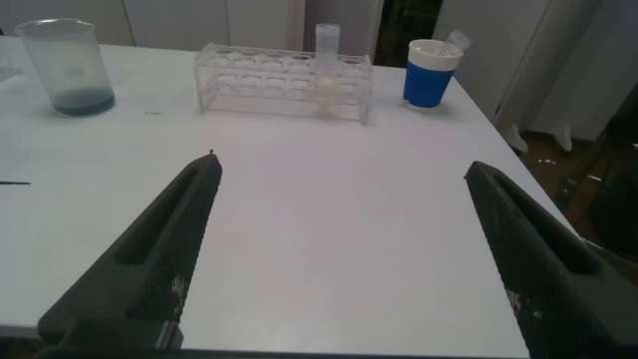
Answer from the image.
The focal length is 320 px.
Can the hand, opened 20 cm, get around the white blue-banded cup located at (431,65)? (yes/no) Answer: yes
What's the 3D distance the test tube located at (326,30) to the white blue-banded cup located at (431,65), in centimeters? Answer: 15.9 cm
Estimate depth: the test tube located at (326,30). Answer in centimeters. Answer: 40.5 cm
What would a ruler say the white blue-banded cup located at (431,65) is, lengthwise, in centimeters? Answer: 9.9 cm
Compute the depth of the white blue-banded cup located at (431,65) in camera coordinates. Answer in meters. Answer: 0.454 m
